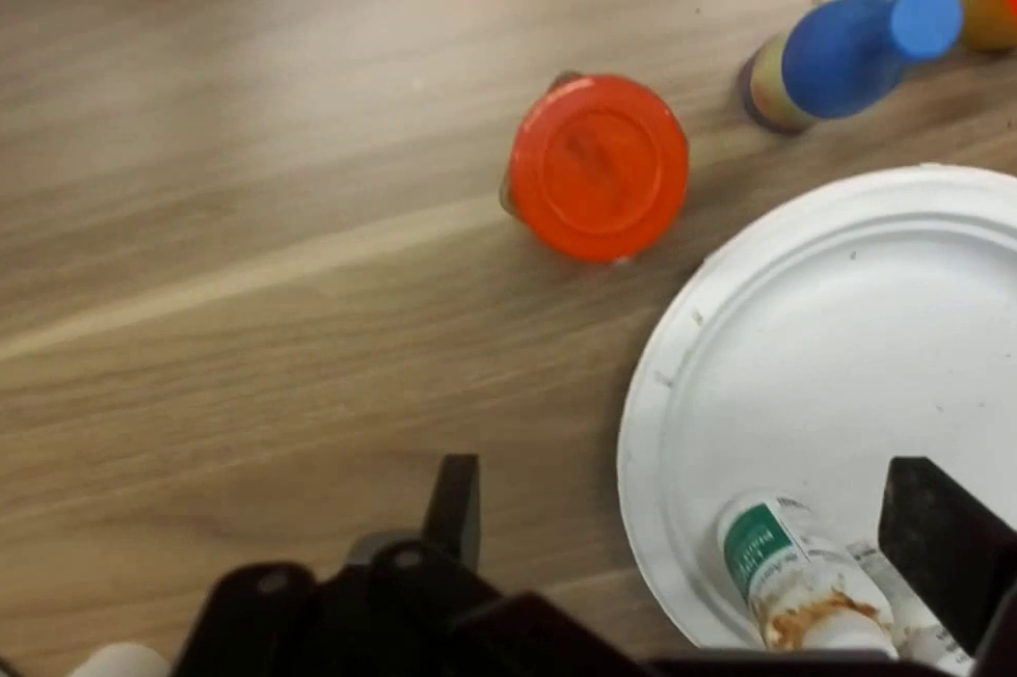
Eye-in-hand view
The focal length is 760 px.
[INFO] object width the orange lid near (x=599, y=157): 4.3 cm.
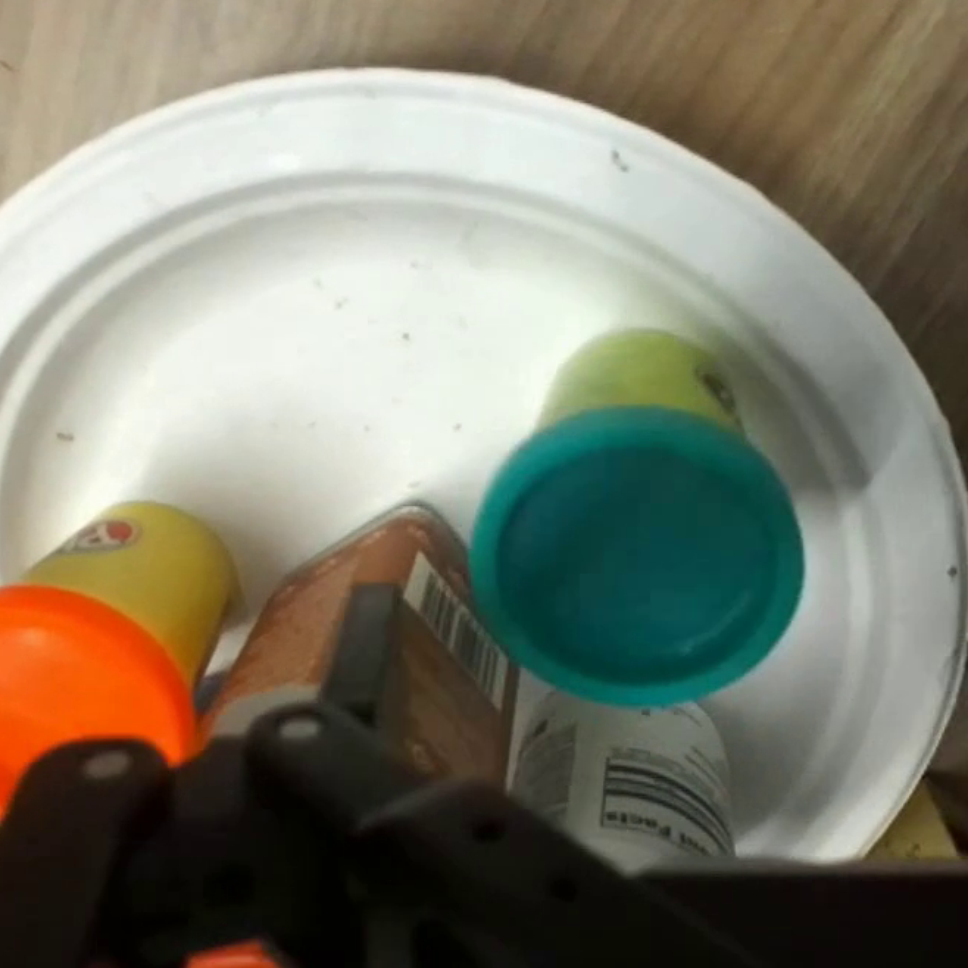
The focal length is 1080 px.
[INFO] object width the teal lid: 4.9 cm.
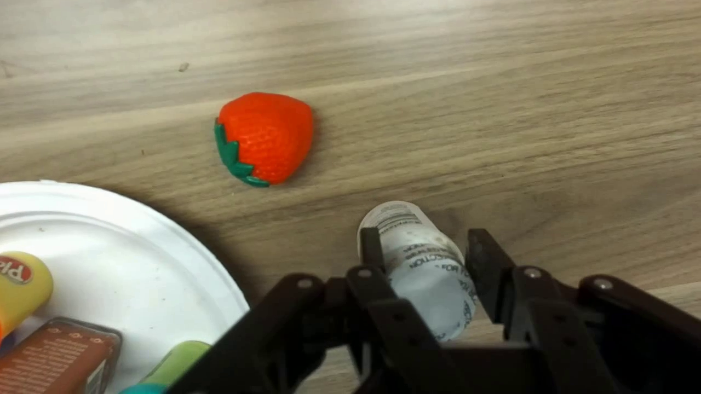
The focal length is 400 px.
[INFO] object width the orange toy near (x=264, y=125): 4.5 cm.
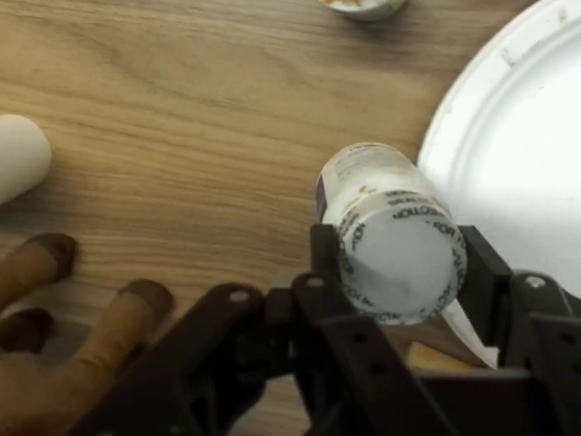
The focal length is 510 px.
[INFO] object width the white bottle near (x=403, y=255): 3.3 cm.
